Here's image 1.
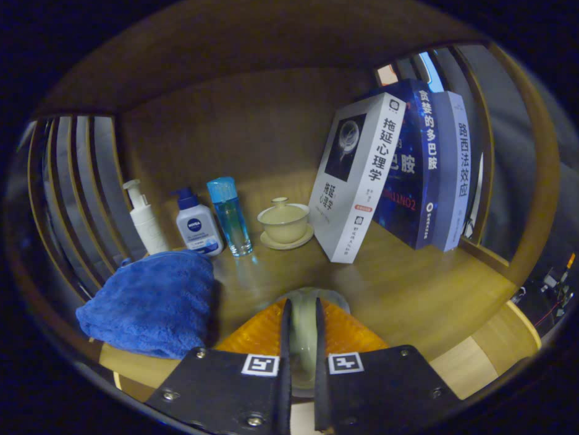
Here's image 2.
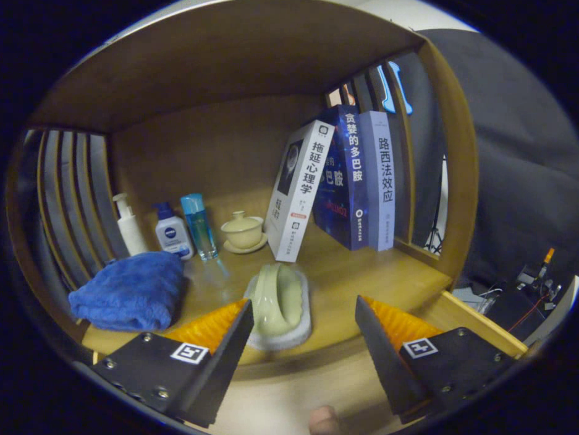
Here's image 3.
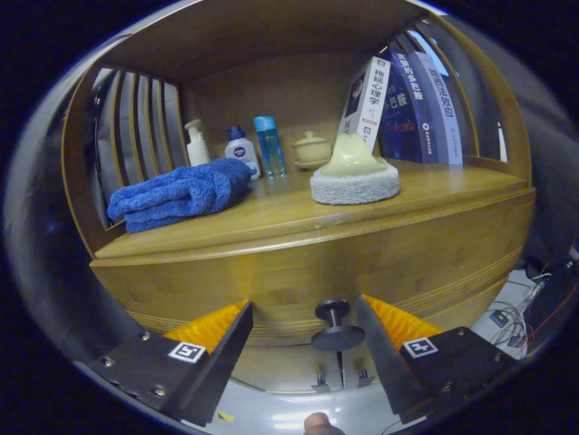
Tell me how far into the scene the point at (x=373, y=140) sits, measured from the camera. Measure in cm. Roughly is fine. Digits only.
27

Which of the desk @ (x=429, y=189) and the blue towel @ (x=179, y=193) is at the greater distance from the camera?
blue towel

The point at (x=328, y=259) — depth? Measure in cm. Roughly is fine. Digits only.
13

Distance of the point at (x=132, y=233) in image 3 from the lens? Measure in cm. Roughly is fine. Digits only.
21

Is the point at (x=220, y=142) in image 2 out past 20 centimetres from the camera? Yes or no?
Yes.

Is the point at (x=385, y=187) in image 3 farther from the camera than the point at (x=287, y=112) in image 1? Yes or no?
No.

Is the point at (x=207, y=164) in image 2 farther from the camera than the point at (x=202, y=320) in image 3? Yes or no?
Yes.

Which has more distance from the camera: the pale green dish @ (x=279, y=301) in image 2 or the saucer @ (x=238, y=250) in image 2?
saucer

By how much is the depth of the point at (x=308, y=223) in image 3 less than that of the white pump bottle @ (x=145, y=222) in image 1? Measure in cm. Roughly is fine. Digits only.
14

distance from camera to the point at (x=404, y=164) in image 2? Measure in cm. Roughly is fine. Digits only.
25

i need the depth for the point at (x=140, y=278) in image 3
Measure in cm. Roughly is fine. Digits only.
14

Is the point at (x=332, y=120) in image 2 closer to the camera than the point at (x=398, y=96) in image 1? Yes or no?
No.

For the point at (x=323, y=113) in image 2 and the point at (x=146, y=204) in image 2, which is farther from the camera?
point at (x=146, y=204) in image 2

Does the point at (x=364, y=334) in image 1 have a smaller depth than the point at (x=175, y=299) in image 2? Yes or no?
Yes.

